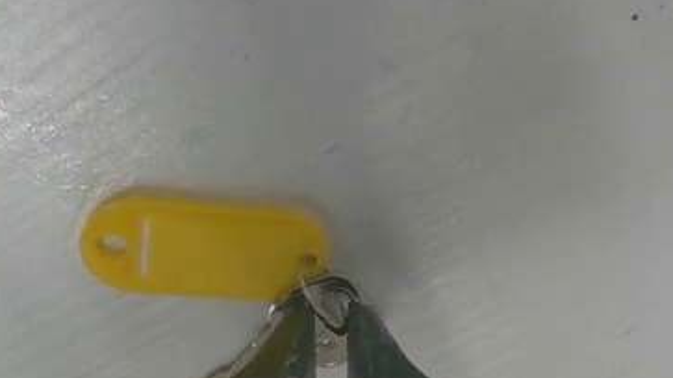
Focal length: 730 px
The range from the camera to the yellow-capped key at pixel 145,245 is 14.2 centimetres.
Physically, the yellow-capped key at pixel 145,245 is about 4.9 centimetres in length.
